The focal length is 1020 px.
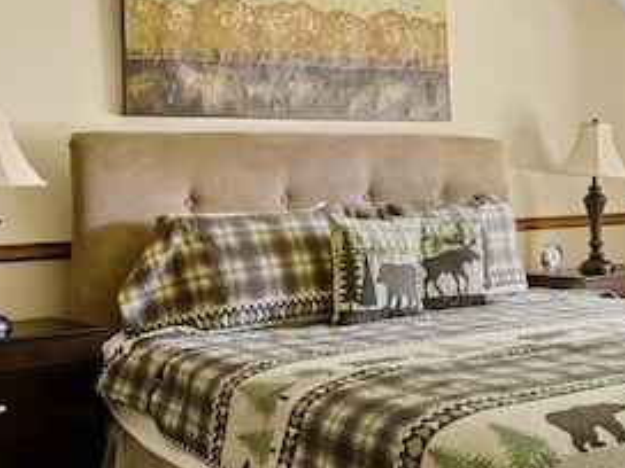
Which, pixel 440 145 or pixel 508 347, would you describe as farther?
pixel 440 145

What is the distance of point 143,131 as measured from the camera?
394 cm

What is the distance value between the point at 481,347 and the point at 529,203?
233 cm

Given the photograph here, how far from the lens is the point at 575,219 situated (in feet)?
17.2

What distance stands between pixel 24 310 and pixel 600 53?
10.6 ft

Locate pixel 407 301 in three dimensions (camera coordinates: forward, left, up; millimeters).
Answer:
(3610, -339, -238)

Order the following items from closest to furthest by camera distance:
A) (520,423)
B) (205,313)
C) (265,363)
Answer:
(520,423) < (265,363) < (205,313)

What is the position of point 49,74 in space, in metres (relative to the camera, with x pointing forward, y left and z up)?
(3.83, 0.96, 0.59)

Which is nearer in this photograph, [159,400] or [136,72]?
[159,400]

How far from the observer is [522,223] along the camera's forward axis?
5.07 m

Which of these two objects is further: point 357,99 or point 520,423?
point 357,99

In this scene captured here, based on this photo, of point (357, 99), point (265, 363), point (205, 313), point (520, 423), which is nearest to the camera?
point (520, 423)

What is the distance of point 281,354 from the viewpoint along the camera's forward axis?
2960mm

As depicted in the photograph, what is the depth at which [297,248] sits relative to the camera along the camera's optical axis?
3.72 metres

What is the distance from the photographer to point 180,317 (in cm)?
353

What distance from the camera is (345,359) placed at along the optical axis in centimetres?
281

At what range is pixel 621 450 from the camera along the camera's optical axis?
6.99 ft

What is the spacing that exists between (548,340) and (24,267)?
1.91 meters

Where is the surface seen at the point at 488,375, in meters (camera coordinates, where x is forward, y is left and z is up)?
(2.52, -0.43, -0.35)

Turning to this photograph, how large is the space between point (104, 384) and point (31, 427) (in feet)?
0.83

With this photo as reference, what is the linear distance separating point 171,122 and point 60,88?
1.44 feet

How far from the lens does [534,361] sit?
269cm

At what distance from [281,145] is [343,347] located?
131 centimetres
